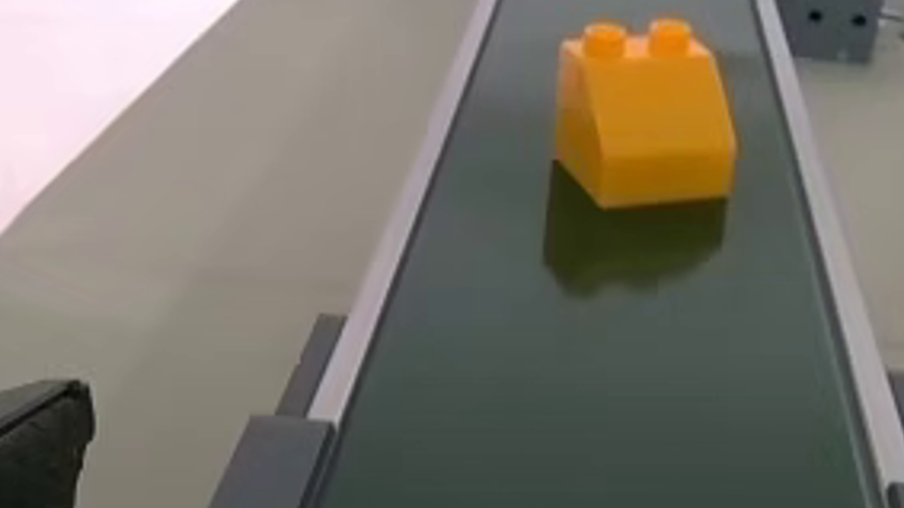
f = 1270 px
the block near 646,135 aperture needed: 1.4 inches
